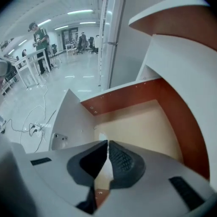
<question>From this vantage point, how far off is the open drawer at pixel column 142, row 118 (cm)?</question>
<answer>20.4 centimetres.</answer>
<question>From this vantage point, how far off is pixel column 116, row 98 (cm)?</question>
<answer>20.5 centimetres.</answer>
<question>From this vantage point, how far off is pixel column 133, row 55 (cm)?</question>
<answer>36.7 centimetres.</answer>
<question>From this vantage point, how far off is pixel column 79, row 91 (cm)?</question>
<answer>110.0 centimetres.</answer>
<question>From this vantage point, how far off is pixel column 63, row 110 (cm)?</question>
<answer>13.4 centimetres.</answer>
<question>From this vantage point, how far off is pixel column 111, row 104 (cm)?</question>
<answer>22.7 centimetres.</answer>
